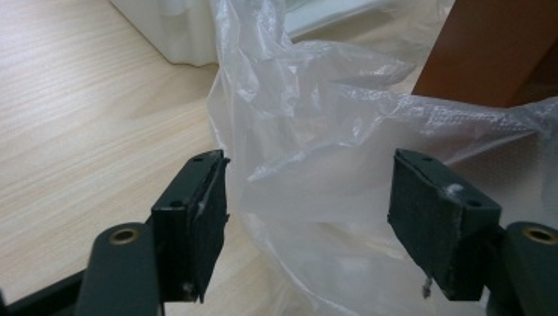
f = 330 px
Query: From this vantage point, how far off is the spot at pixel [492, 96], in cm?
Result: About 11.8 cm.
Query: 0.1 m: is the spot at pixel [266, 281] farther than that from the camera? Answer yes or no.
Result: Yes.
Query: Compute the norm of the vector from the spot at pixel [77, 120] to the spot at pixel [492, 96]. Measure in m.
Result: About 0.239 m.
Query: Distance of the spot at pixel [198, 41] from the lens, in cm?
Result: About 24.1 cm.
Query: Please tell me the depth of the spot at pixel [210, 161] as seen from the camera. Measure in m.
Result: About 0.095 m.
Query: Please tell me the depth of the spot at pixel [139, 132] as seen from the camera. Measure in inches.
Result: About 8.6 in.
